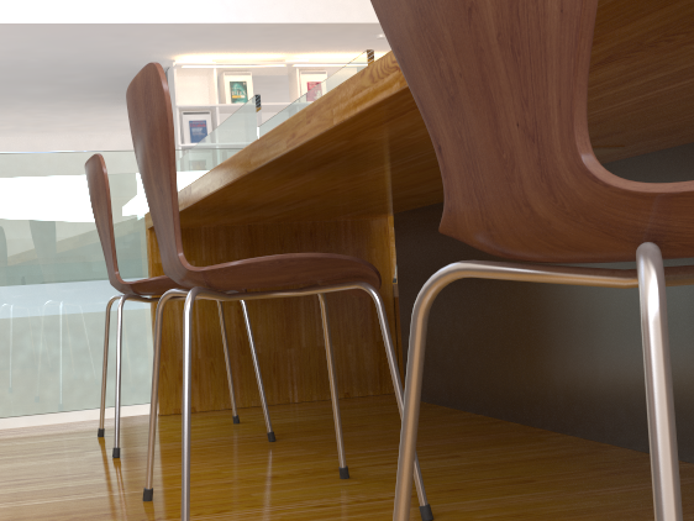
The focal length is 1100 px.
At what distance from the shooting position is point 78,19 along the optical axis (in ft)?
25.4

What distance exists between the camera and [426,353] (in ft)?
10.3

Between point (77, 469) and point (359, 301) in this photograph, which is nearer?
point (77, 469)

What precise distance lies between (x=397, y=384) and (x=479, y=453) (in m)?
0.62

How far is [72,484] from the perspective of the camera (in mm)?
2105

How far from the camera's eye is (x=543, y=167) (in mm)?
612

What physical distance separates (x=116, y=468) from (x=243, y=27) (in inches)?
251

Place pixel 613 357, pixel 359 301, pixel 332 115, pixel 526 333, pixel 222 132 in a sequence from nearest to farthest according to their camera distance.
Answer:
1. pixel 332 115
2. pixel 613 357
3. pixel 526 333
4. pixel 359 301
5. pixel 222 132

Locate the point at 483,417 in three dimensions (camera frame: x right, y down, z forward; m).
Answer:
(0.34, 0.39, 2.74)

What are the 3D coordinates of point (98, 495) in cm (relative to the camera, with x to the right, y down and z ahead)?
(-45, 43, 197)

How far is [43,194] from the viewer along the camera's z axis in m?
3.18

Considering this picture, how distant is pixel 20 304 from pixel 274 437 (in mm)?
1028

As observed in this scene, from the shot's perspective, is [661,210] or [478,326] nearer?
[661,210]

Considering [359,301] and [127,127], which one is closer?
[359,301]

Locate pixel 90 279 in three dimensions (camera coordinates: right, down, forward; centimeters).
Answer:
(-76, 6, 322)

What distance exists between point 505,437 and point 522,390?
0.67ft

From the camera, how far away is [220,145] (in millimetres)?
5970

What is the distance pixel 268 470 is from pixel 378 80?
1.10 meters

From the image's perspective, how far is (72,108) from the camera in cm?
1111

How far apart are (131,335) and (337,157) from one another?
5.52ft

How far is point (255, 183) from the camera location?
6.81 feet

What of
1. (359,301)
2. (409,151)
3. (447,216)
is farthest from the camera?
(359,301)

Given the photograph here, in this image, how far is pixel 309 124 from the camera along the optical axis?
4.98 feet
